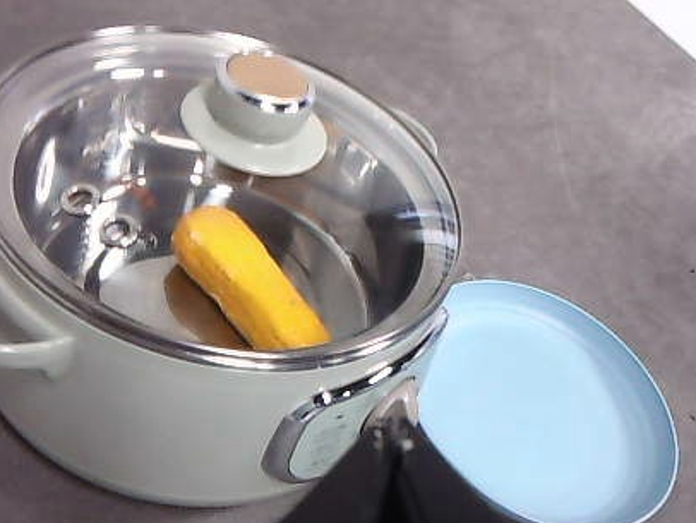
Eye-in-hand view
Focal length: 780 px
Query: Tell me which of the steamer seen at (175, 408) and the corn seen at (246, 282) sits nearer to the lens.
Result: The steamer
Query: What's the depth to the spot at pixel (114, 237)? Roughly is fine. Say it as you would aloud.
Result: Forty-six centimetres
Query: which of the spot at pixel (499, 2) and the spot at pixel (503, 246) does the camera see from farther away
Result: The spot at pixel (499, 2)
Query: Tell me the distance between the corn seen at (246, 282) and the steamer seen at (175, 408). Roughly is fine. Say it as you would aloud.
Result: Ten centimetres
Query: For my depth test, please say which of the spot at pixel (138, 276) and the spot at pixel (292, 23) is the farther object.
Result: The spot at pixel (292, 23)
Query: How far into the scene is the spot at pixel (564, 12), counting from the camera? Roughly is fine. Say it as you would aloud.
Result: One hundred three centimetres
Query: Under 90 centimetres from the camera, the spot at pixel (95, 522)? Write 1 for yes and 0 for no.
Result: 1
